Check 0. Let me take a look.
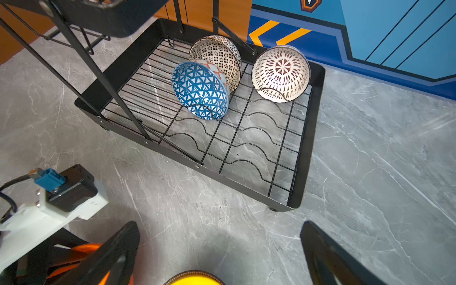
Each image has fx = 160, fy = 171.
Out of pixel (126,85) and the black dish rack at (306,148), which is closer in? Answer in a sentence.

Pretty sure it's the black dish rack at (306,148).

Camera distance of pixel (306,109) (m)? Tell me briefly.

0.371 meters, roughly.

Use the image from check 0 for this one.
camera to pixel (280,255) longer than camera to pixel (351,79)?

No.

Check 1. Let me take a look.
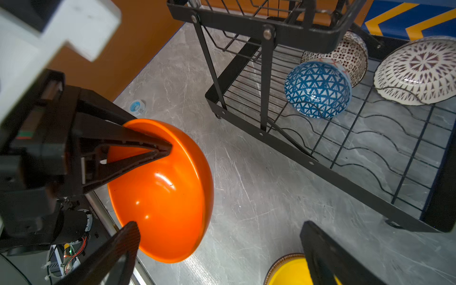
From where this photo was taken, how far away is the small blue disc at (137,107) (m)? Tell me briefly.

About 0.503 meters.

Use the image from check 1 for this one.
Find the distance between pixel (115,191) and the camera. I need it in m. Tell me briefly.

Depth: 0.158 meters.

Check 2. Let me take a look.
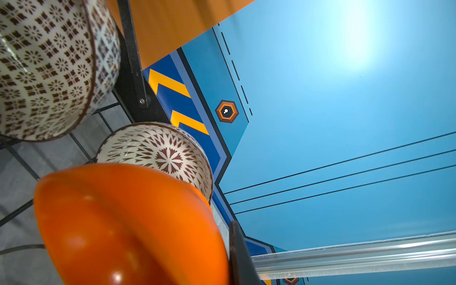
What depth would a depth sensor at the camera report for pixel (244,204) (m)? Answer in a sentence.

I'd estimate 0.429 meters.

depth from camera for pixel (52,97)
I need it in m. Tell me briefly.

0.127 meters.

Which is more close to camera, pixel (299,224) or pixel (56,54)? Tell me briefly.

Pixel (56,54), I think.

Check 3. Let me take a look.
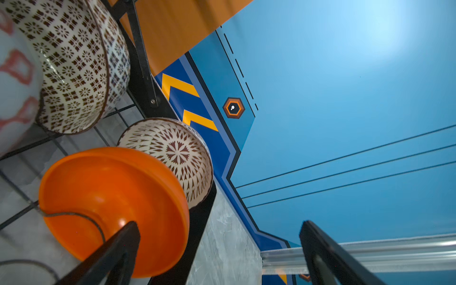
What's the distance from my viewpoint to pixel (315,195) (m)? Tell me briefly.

Somewhere near 0.392 meters.

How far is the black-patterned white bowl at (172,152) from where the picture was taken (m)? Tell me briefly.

Roughly 0.228 meters.

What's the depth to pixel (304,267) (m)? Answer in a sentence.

Its depth is about 0.456 meters.

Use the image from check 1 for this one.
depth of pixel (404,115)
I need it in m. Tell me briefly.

0.307 meters, roughly.

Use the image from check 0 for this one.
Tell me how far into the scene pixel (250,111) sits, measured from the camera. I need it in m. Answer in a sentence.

That's 0.365 meters.

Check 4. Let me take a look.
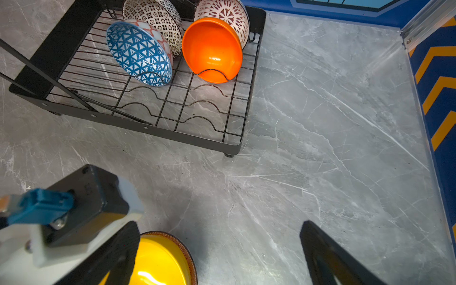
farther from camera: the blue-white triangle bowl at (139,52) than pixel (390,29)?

No.

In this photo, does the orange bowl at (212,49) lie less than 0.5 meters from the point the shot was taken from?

Yes.

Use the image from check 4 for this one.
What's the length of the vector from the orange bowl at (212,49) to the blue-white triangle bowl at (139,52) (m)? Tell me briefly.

Straight line: 0.144 meters.

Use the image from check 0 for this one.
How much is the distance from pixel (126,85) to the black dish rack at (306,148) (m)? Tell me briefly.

0.426 meters

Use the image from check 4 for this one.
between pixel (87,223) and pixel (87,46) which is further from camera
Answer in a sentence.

Pixel (87,46) sits farther back.

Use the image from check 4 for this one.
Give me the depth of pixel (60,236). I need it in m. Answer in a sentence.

That's 0.088 meters.

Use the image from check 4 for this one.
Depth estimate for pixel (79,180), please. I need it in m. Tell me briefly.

Somewhere near 0.102 meters.

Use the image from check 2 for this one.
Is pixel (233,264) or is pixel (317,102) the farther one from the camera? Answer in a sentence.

I think pixel (317,102).

